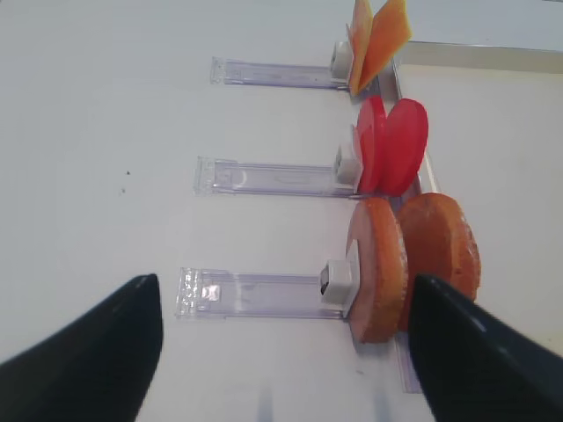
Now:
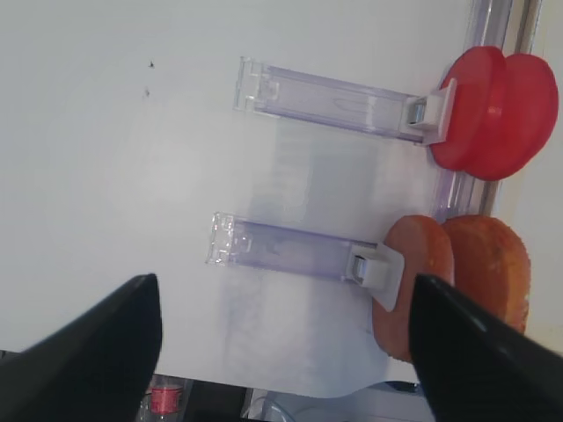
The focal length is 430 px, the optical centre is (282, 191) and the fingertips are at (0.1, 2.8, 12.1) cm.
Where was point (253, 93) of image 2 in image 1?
[211, 180]
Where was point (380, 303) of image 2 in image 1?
[353, 304]
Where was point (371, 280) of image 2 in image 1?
[336, 279]
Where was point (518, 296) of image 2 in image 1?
[456, 219]
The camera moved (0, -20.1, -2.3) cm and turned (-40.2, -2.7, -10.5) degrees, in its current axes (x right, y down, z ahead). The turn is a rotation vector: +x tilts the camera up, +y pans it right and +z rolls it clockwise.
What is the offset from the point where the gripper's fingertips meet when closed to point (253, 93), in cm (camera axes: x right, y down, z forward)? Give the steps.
Match in image 1: (211, 180)
Lens distortion: small
With the camera's turn undone = (211, 180) rotated by (40.2, 2.7, 10.5) degrees = (251, -206)
Shift in y = -206 - 93 = -299 px
Pixels from centre = -206 - 191 = -397 px
Depth = (focal length * move down - pixels from centre * move ahead) / shift = (430 * (-20.1) - (-397) * (-2.3)) / (-299) = (-8643 - 913.1) / (-299) = -9556.1 / (-299) = 32.0 cm
Right of the camera = (x - centre x) * depth / focal length = (253 - 282) * 32.0 / 430 = -2.2 cm
Down from the camera = (y - centre y) * depth / focal length = (93 - 191) * 32.0 / 430 = -7.3 cm
From the fingertips = (right, down, depth) - fingertips = (-2.2, -7.3, 32.0) - (0.1, 2.8, 12.1) = (-2.3, -10.1, 19.9) cm
If I closed now, would that point be between the fingertips? no
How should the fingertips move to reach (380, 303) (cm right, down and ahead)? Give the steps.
Match in image 1: (353, 304)
Lens distortion: small
With the camera's turn undone = (353, 304) rotated by (40.2, 2.7, 10.5) degrees = (386, 2)
Shift in y = 2 - 303 = -301 px
Pixels from centre = 2 - 191 = -189 px
Depth = (focal length * move down - pixels from centre * move ahead) / shift = (430 * (-20.1) - (-189) * (-2.3)) / (-301) = (-8643 - 434.7) / (-301) = -9077.7 / (-301) = 30.2 cm
Right of the camera = (x - centre x) * depth / focal length = (380 - 282) * 30.2 / 430 = 6.9 cm
Down from the camera = (y - centre y) * depth / focal length = (303 - 191) * 30.2 / 430 = 7.9 cm
From the fingertips = (right, down, depth) - fingertips = (6.9, 7.9, 30.2) - (0.1, 2.8, 12.1) = (6.8, 5.1, 18.1) cm
If I closed now, would that point be between the fingertips? no
